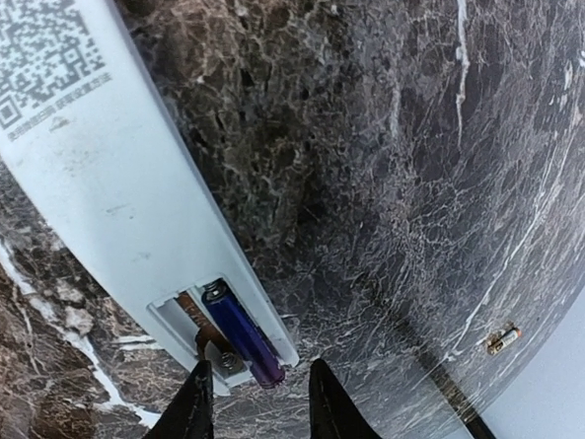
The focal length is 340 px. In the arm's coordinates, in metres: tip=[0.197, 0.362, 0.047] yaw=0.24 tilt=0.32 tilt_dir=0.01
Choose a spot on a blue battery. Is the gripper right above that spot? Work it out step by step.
Blue battery: at (240, 329)
Where the gripper would land: (253, 353)
Offset right in the image: about -0.003 m
Offset up in the image: about 0.010 m
Image right, in the arm's axes = (cos(yaw), sin(yaw)) = (cos(0.24), sin(0.24)) = (0.971, 0.238)
Image up, in the arm's axes = (-sin(yaw), cos(yaw)) = (-0.238, 0.971)
Move = offset right * image right + offset up * image up = -0.003 * (0.971, 0.238) + 0.010 * (-0.238, 0.971) = (-0.005, 0.009) m
Goal = tip + move = (0.197, 0.362) + (-0.005, 0.009) = (0.192, 0.371) m
Length of the move = sqrt((-0.005)^2 + 0.009^2) = 0.010 m
Lined up (within 0.02 m)? 0.010 < 0.02, so yes
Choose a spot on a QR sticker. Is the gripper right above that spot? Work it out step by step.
QR sticker: at (27, 41)
Where the gripper would land: (253, 353)
Offset right in the image: about -0.041 m
Offset up in the image: about 0.094 m
Image right, in the arm's axes = (cos(yaw), sin(yaw)) = (cos(0.24), sin(0.24)) = (0.971, 0.238)
Image up, in the arm's axes = (-sin(yaw), cos(yaw)) = (-0.238, 0.971)
Move = offset right * image right + offset up * image up = -0.041 * (0.971, 0.238) + 0.094 * (-0.238, 0.971) = (-0.062, 0.082) m
Goal = tip + move = (0.197, 0.362) + (-0.062, 0.082) = (0.135, 0.444) m
Length of the move = sqrt((-0.062)^2 + 0.082^2) = 0.103 m
Lined up (within 0.02 m)? 0.103 >= 0.02, so no
